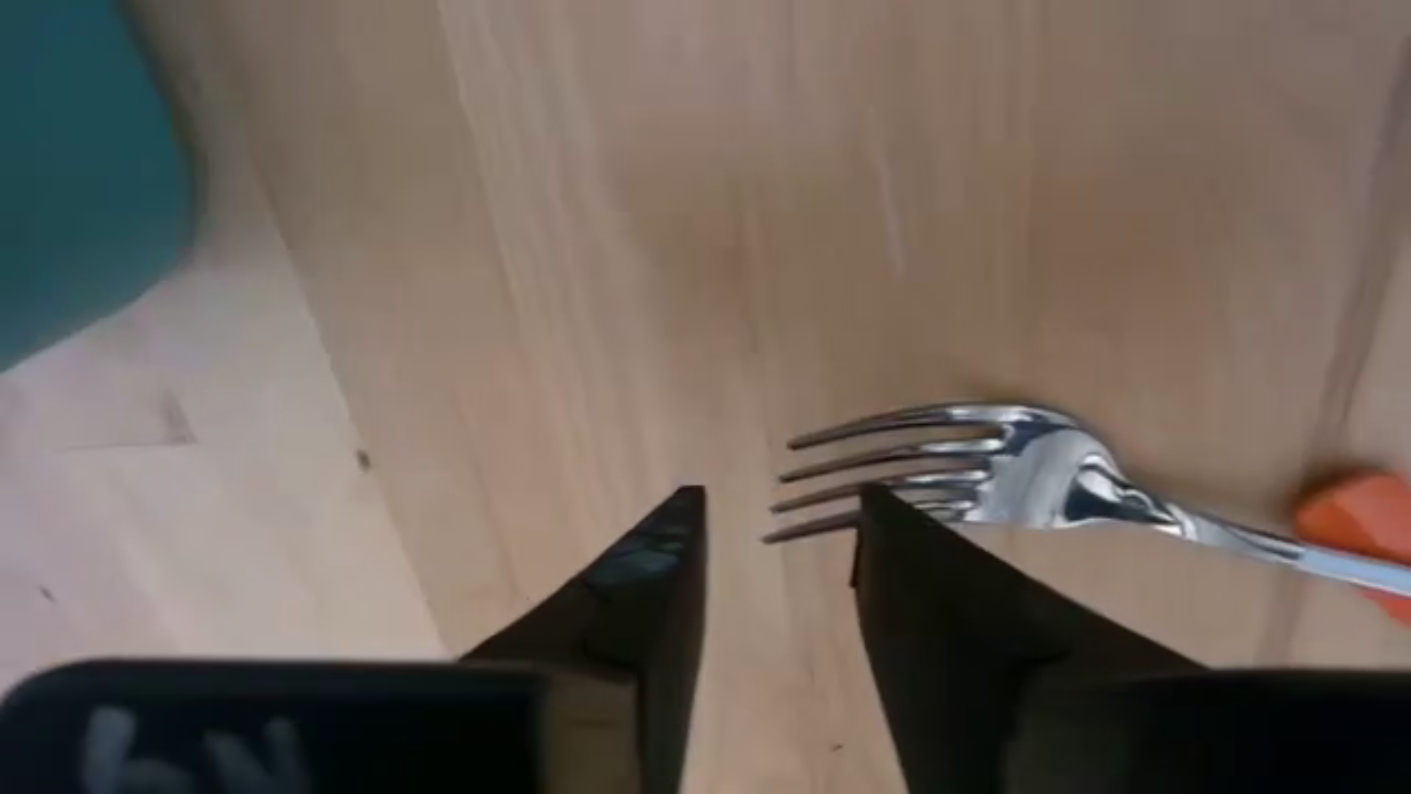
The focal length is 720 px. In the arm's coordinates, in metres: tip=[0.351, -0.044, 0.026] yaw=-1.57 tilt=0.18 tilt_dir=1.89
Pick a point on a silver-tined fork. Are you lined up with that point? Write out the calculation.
Silver-tined fork: pixel (1026, 473)
Spot straight below the gripper: (791, 443)
Gap right in the picture ~ 0.043 m
Gap up in the picture ~ -0.001 m
Picture right, in the arm's axes = (cos(yaw), sin(yaw)) = (cos(-1.57), sin(-1.57)) = (0.001, -1.000)
Picture up, in the arm's axes = (-sin(yaw), cos(yaw)) = (1.000, 0.001)
Move = gap right * picture right + gap up * picture up = 0.043 * (0.001, -1.000) + (-0.001) * (1.000, 0.001) = (-0.001, -0.043) m
Goal = tip + move = (0.351, -0.044) + (-0.001, -0.043) = (0.350, -0.087) m
Distance to move = sqrt((-0.001)**2 + (-0.043)**2) = 0.043 m
Lined up (within 0.02 m)? 0.043 >= 0.02, so no
